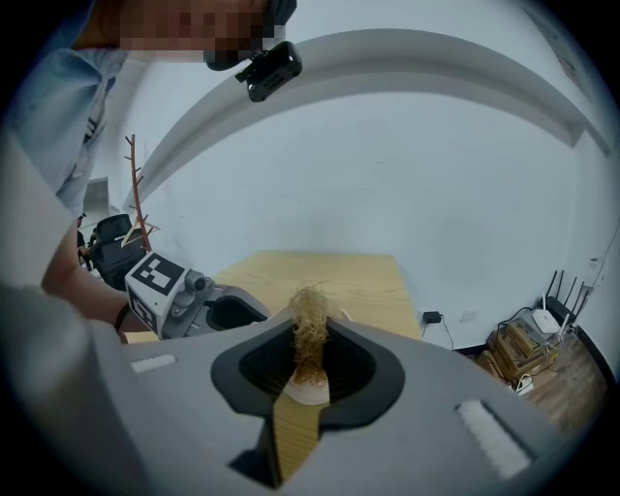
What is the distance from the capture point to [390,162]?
0.411 meters

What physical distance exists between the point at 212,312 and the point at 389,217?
1.780 feet

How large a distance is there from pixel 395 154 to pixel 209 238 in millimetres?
1041

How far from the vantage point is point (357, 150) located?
0.431m

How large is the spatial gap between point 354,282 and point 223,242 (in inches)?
29.85

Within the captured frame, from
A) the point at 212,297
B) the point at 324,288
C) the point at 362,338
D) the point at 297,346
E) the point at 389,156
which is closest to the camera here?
the point at 362,338

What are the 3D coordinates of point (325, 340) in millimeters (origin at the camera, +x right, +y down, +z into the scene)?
(10, 70, 95)

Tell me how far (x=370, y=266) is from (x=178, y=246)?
4.766 ft

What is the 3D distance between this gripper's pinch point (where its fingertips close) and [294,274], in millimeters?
342

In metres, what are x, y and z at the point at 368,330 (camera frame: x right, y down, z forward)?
(0.036, 0.055, 0.082)

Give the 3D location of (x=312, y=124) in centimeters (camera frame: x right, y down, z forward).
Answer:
(0.3, -43.3, 44.0)

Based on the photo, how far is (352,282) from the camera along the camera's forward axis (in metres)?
0.366

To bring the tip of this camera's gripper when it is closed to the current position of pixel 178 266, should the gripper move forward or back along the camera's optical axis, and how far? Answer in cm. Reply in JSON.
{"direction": "forward", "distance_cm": 4.1}

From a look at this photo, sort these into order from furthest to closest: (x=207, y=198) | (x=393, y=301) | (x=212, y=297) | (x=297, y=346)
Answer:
1. (x=207, y=198)
2. (x=393, y=301)
3. (x=212, y=297)
4. (x=297, y=346)

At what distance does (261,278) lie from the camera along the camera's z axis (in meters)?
0.439

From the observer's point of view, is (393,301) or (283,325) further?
(393,301)

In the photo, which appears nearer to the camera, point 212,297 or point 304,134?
point 212,297

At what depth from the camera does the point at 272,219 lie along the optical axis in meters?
0.622

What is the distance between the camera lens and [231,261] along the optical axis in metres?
0.810

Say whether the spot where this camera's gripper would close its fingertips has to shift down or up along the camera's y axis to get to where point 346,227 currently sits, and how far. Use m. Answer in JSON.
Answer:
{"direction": "up", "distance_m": 0.118}

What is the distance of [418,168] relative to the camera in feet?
1.267

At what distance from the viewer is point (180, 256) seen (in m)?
1.054

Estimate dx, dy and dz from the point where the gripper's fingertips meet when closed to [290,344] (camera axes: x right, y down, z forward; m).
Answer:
(-0.008, 0.016, -0.017)

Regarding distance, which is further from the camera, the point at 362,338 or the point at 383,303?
the point at 383,303

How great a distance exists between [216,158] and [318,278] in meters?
0.763

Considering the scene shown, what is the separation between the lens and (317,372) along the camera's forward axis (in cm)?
9.5

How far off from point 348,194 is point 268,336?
50.3cm
